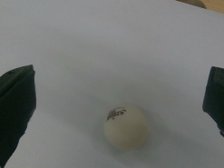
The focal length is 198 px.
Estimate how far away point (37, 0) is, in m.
0.294
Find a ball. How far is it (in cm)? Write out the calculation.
Location: (125, 128)
Edge pixels: (103, 127), (149, 127)
Apparent size = 149 − 103 = 46 px
Actual size ≈ 4.0 cm
Distance from the camera = focal length × actual size / apparent size = 198 × 4.0 / 46 = 17.2 cm
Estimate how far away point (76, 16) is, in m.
0.276
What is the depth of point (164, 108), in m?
0.212
